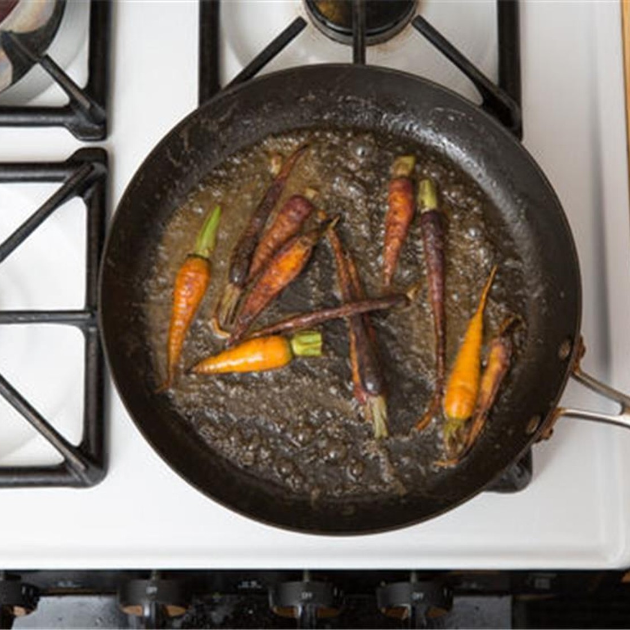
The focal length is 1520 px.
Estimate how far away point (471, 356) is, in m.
0.982
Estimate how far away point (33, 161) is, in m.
1.027
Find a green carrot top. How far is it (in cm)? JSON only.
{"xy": [208, 234], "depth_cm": 100.1}
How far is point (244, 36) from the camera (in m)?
1.064
